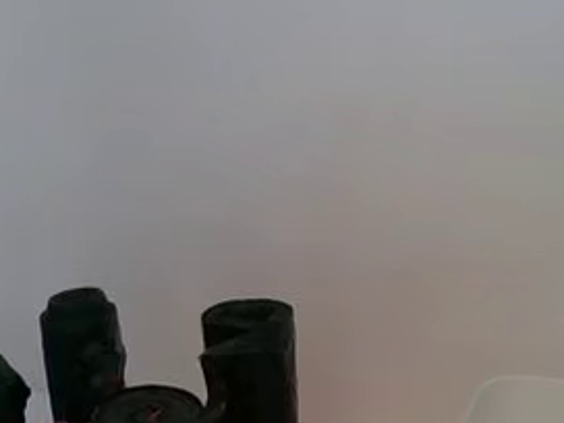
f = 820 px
Operator: Range to pixel (x=229, y=129)? Tell me briefly.
Robot: Around 22.1in.
Operator: Is it pixel (x=461, y=193) or pixel (x=21, y=57) that's closer to the camera? Tell me briefly.
Robot: Pixel (x=461, y=193) sits closer.
Operator: From the camera, how far is pixel (x=224, y=162)? Tell me briefly.
Robot: Roughly 22.4in from the viewpoint.
